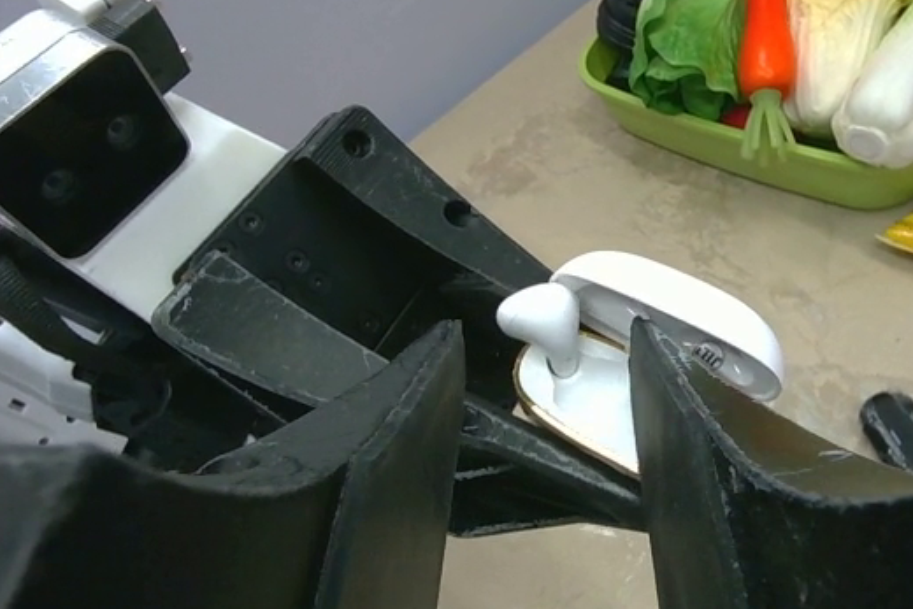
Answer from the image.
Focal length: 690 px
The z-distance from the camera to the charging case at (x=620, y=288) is 5.5in.
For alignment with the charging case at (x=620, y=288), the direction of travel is right.
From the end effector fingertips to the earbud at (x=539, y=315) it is 0.2in.
